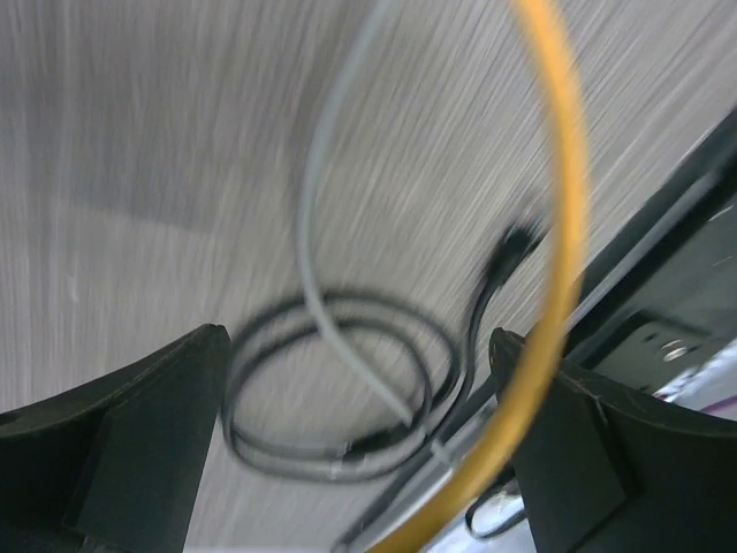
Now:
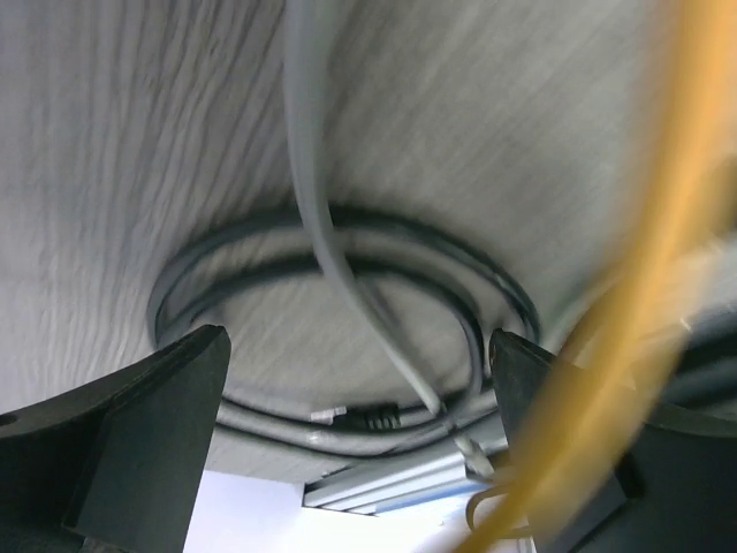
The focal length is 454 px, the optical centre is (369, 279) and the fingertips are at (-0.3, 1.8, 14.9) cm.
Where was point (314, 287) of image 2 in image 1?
[317, 345]
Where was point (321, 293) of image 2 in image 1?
[321, 349]
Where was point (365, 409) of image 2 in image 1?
[365, 437]
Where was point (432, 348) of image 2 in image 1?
[395, 376]
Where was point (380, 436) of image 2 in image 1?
[379, 454]
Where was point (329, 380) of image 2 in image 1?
[336, 419]
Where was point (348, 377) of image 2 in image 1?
[347, 413]
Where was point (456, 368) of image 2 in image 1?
[415, 390]
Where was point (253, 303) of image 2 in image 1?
[280, 365]
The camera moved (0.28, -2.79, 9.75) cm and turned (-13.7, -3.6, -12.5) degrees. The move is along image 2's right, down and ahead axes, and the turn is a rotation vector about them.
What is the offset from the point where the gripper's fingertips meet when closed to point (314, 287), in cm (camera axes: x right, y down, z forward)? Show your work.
Same point in image 1: (317, 345)
Lens distortion: small
Corrected for the turn = (317, 345) rotated by (13.7, 3.6, 12.5) degrees = (345, 227)
Shift in y = 227 − 287 = -60 px
Pixels from centre = 227 − 279 = -52 px
Depth = (focal length × move down − pixels from centre × move ahead) ÷ shift = (454 × (-2.79) − (-52) × 9.75) ÷ (-60) = (-1266.66 − (-507)) ÷ (-60) = -759.66 ÷ (-60) = 12.7 cm
Right of the camera = (x − centre x) × depth ÷ focal length = (314 − 369) × 12.7 ÷ 454 = -1.5 cm
Down from the camera = (y − centre y) × depth ÷ focal length = (287 − 279) × 12.7 ÷ 454 = 0.2 cm
From the fingertips = (right, down, depth) − fingertips = (-1.5, 0.2, 12.7) − (-0.3, 1.8, 14.9) = (-1.2, -1.6, -2.2) cm
Would closing now pinch that exact spot? no
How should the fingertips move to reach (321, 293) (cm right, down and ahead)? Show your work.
Same point in image 1: (321, 349)
Lens distortion: small
Corrected for the turn = (321, 349) rotated by (13.7, 3.6, 12.5) degrees = (348, 232)
Shift in y = 232 − 293 = -61 px
Pixels from centre = 232 − 279 = -47 px
Depth = (focal length × move down − pixels from centre × move ahead) ÷ shift = (454 × (-2.79) − (-47) × 9.75) ÷ (-61) = (-1266.66 − (-458.25)) ÷ (-61) = -808.41 ÷ (-61) = 13.3 cm
Right of the camera = (x − centre x) × depth ÷ focal length = (321 − 369) × 13.3 ÷ 454 = -1.4 cm
Down from the camera = (y − centre y) × depth ÷ focal length = (293 − 279) × 13.3 ÷ 454 = 0.4 cm
From the fingertips = (right, down, depth) − fingertips = (-1.4, 0.4, 13.3) − (-0.3, 1.8, 14.9) = (-1.1, -1.4, -1.6) cm
Would closing now pinch that exact spot? no
